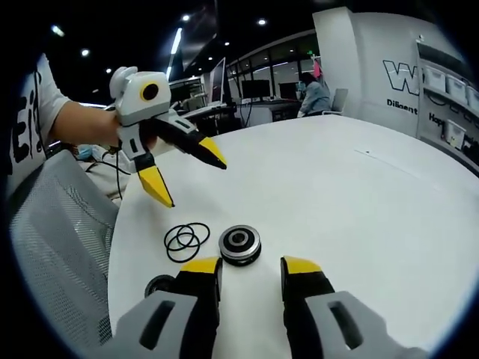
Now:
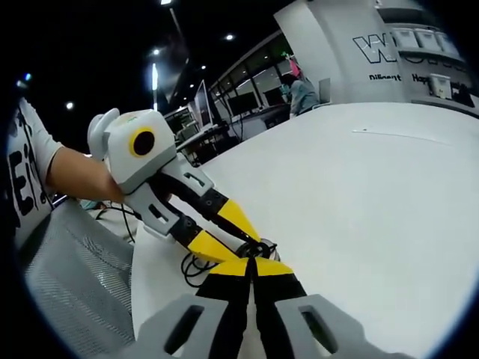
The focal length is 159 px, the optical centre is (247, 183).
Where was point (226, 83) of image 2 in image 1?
[245, 64]
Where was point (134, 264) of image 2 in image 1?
[117, 225]
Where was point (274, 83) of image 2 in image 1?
[292, 77]
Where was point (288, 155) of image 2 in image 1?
[288, 154]
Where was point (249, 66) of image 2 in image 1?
[272, 54]
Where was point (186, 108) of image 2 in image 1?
[199, 78]
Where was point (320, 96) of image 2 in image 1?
[333, 103]
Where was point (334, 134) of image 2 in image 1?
[337, 146]
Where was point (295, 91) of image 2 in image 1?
[310, 91]
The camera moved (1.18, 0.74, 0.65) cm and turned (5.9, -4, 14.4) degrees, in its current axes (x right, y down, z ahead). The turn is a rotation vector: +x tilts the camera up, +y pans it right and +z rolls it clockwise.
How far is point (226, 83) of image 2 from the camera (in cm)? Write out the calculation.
In image 1: (245, 64)
Lens distortion: too large to triangulate
Estimated depth ≈ 398.0 cm
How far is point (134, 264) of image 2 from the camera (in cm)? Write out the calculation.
In image 1: (117, 225)
Lens distortion: too large to triangulate
Estimated depth ≈ 20.3 cm
